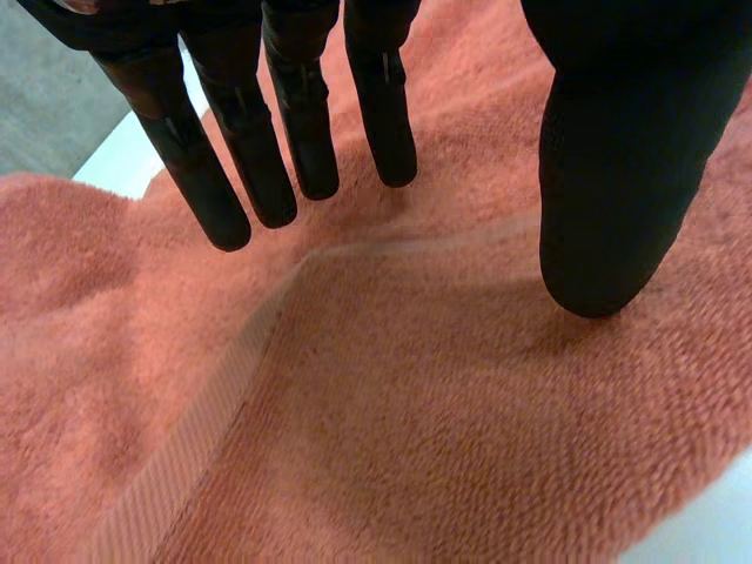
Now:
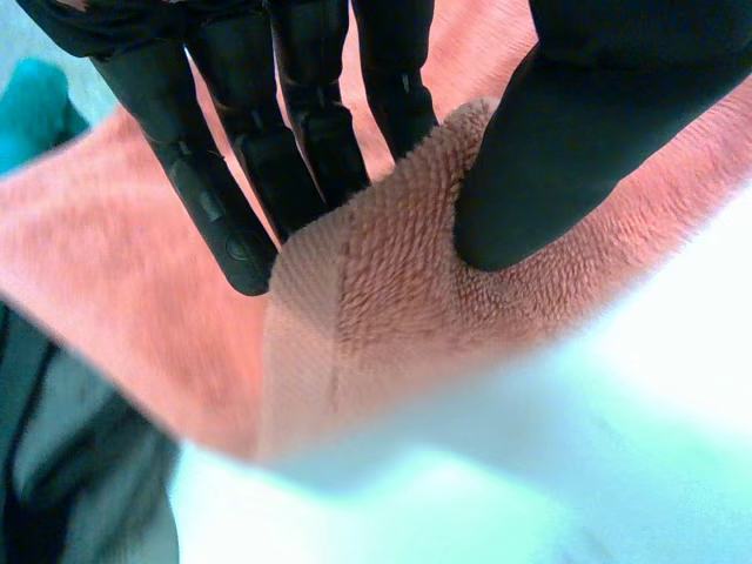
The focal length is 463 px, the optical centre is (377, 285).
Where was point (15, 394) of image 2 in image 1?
out of view
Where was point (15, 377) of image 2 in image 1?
out of view
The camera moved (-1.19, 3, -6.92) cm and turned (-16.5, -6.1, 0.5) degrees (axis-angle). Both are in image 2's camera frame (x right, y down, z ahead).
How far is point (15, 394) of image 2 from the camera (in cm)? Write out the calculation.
In image 1: out of view, so can't triangulate
Estimated depth ≈ 21.5 cm
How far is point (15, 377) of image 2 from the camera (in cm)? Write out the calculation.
In image 1: out of view, so can't triangulate
Estimated depth ≈ 21.9 cm
